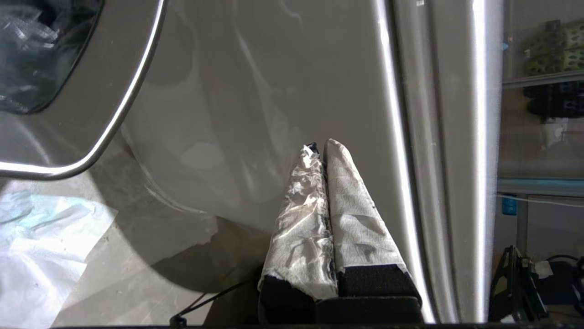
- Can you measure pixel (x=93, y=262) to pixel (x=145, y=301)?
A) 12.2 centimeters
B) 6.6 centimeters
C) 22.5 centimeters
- A
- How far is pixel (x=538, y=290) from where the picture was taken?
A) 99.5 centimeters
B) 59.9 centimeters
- B
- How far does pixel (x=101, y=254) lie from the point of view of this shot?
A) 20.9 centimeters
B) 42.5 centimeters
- B
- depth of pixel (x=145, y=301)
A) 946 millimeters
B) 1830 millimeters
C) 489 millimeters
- C
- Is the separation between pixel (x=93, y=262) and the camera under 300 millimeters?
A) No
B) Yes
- A
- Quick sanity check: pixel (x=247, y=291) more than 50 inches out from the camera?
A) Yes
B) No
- B
